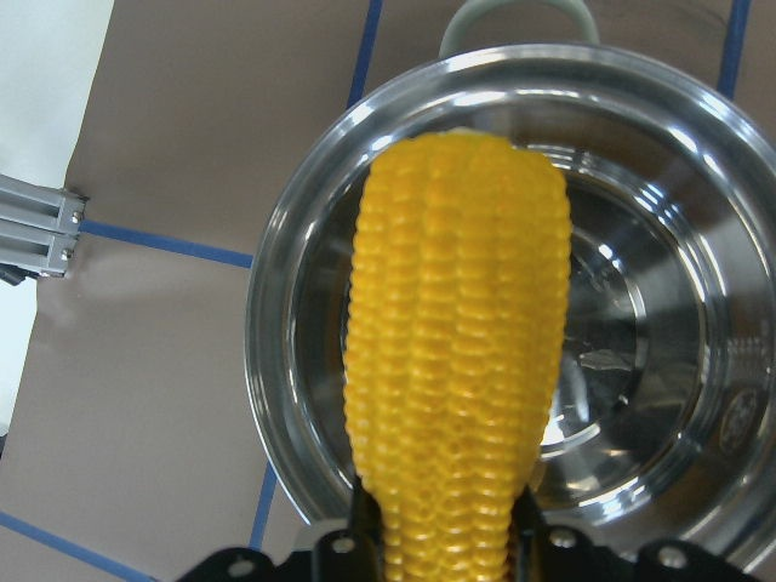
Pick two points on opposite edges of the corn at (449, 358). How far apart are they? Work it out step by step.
Actual size ~ 4.8 cm
Edges: (346, 350), (558, 367)
Size in the image = sqrt((558 - 346)**2 + (367 - 350)**2) = 213 px
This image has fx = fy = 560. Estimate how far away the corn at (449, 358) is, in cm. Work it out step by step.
Distance from the camera = focal length * actual size / size in the image = 560 * 4.8 / 213 = 12.6 cm
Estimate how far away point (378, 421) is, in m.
0.125
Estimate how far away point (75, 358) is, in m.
0.445
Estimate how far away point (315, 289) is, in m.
0.287
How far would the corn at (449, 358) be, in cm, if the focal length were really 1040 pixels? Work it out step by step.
Distance from the camera = focal length * actual size / size in the image = 1040 * 4.8 / 213 = 23.4 cm
